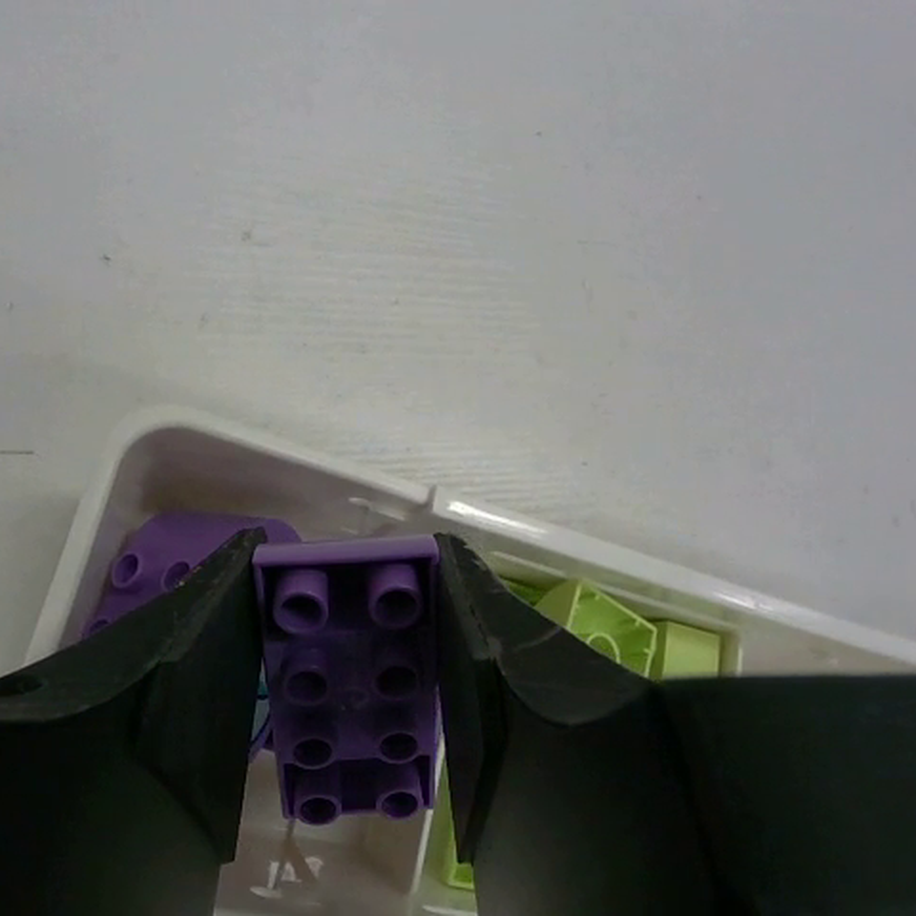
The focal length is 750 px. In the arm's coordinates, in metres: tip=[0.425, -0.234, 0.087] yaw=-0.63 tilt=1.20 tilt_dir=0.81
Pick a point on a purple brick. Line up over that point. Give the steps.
Purple brick: at (352, 689)
Going straight down, the gripper lands at: (362, 550)
Error right in the image ≈ -0.002 m
Error up in the image ≈ -0.028 m
Image right, in the arm's axes = (cos(yaw), sin(yaw)) = (cos(-0.63), sin(-0.63)) = (0.808, -0.589)
Image up, in the arm's axes = (-sin(yaw), cos(yaw)) = (0.589, 0.808)
Move = error right * image right + error up * image up = -0.002 * (0.808, -0.589) + (-0.028) * (0.589, 0.808) = (-0.018, -0.021) m
Target = tip + move = (0.425, -0.234) + (-0.018, -0.021) = (0.407, -0.255) m
Length of the move = sqrt((-0.018)^2 + (-0.021)^2) = 0.028 m
Lined up already (within 0.02 m)? 0.028 >= 0.02, so no
